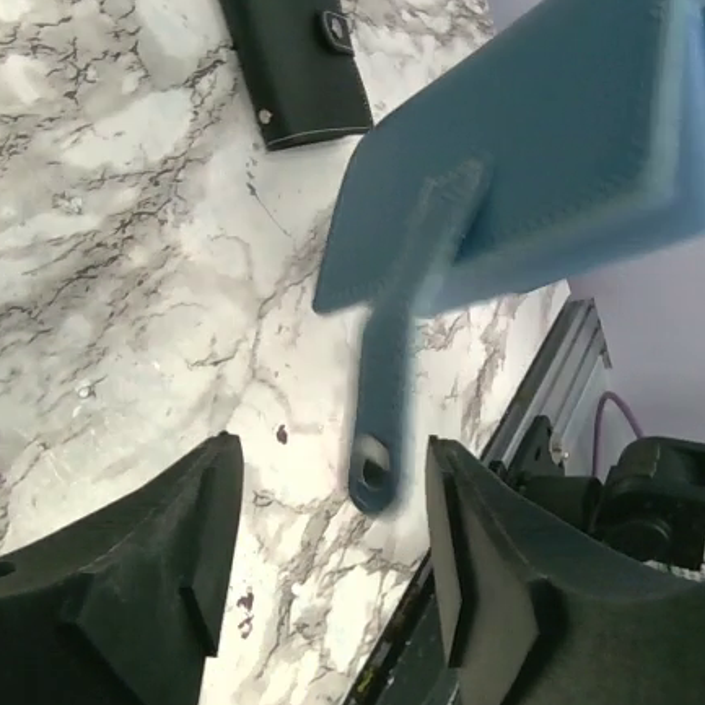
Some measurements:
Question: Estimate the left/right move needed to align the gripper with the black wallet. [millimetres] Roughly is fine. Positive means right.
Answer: -31

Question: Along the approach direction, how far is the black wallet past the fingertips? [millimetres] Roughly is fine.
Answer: 252

